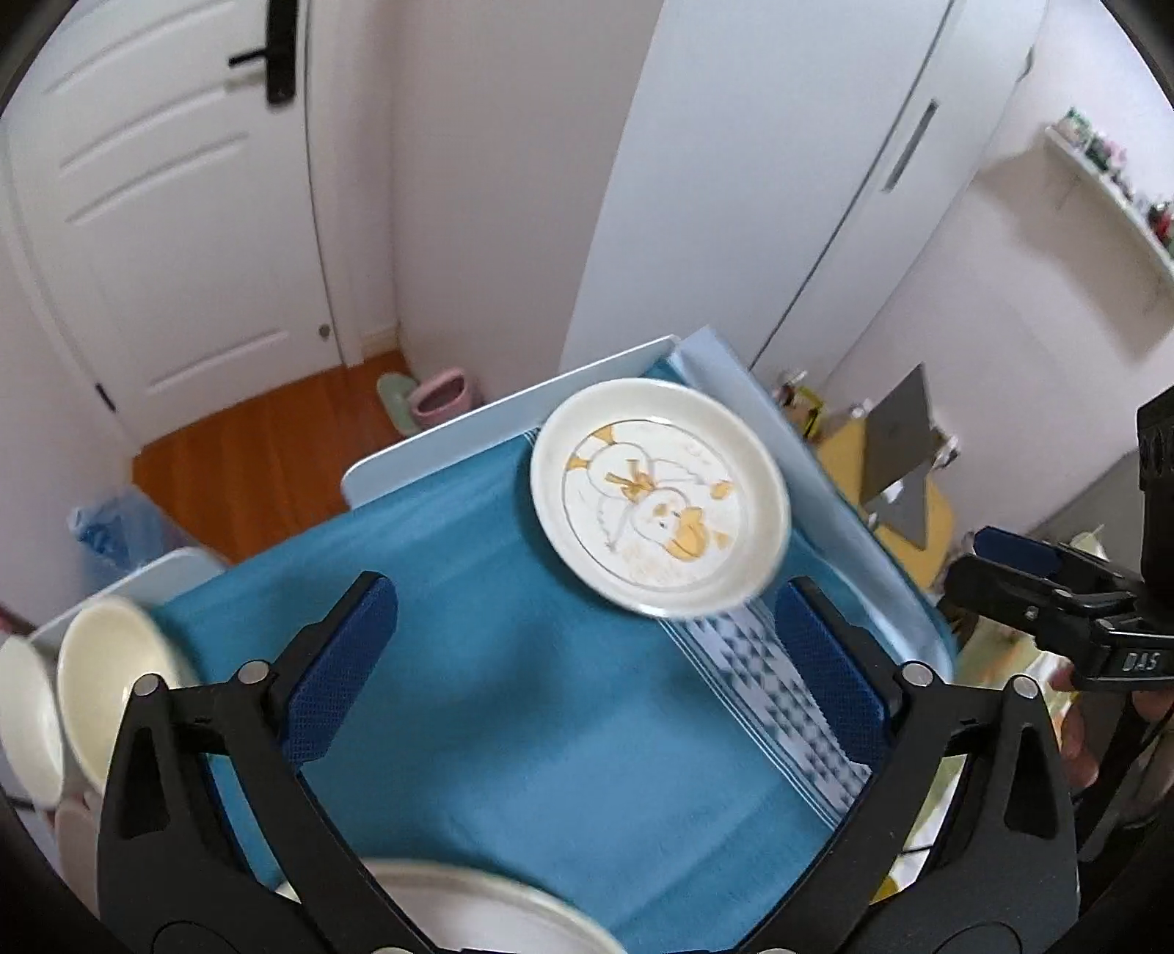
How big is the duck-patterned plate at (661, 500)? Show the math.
True size: about 17.1 cm
Opposite edges: (573, 395), (745, 602)
Size in the image = sqrt((745 - 573)^2 + (602 - 395)^2) = 269 px
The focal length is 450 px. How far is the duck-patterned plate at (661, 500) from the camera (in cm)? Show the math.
Distance = focal length * true size / size in the image = 450 * 17.1 / 269 = 28.6 cm
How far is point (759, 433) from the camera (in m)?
0.313
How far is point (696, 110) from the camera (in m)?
0.276
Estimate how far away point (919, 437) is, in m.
0.705
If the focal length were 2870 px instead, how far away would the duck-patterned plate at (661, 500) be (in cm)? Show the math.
Distance = focal length * true size / size in the image = 2870 * 17.1 / 269 = 182.4 cm
